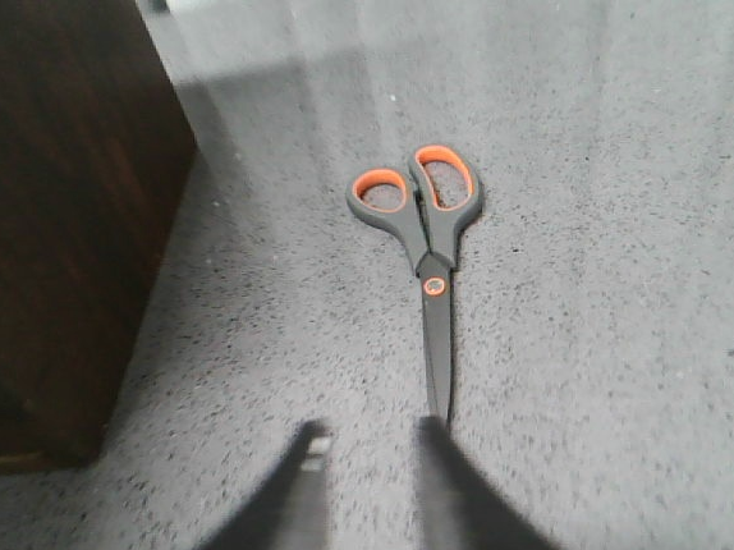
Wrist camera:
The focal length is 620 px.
<question>Is the scissors at pixel <427, 244> beyond where the jaws end up after a 0.5 meters advance along their pointing direction? True or false?</question>
<answer>false</answer>
<question>Left or right of the claw is the scissors at pixel <427, 244>?</question>
<answer>Right.</answer>
